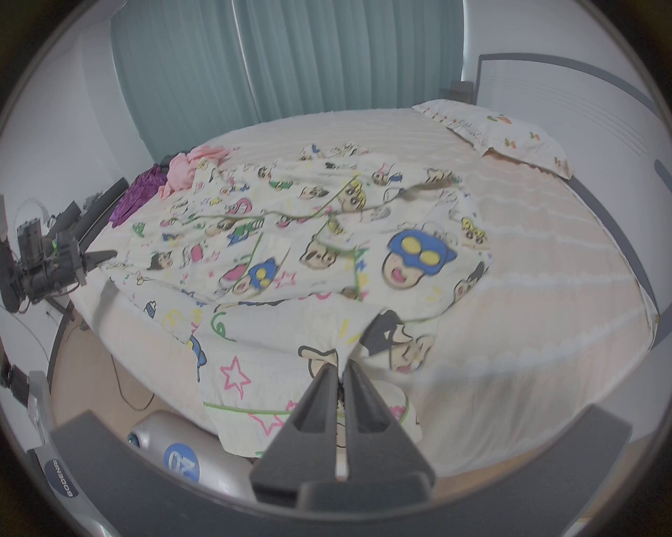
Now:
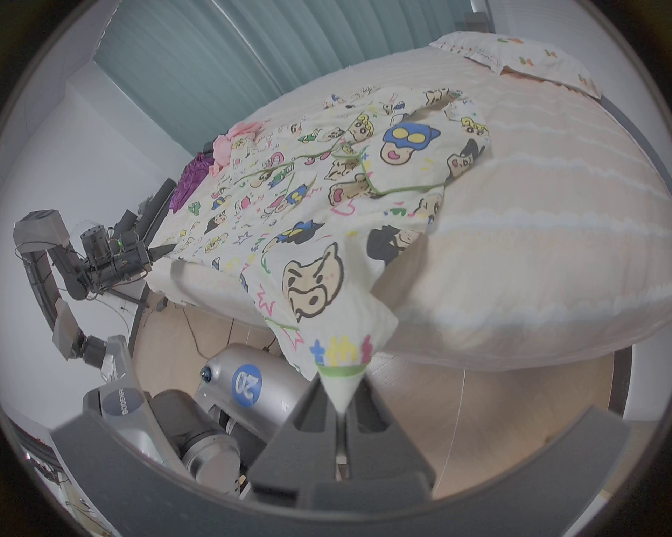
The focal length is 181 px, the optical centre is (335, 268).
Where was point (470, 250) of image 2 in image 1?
[464, 399]
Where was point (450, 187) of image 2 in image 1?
[445, 316]
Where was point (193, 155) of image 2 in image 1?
[151, 162]
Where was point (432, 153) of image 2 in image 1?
[442, 280]
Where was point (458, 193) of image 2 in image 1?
[452, 326]
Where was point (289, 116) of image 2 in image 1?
[260, 153]
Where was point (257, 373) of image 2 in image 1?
[192, 456]
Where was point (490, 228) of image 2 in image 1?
[485, 371]
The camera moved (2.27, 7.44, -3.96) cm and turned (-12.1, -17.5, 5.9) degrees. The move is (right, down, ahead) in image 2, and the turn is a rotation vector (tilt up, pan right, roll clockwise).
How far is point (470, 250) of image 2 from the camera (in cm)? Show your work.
In image 1: (464, 399)
Lens distortion: too large to triangulate
Depth by eye ≈ 11.3 cm
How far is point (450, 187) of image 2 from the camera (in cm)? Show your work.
In image 1: (445, 316)
Lens distortion: too large to triangulate
Depth by eye ≈ 13.8 cm
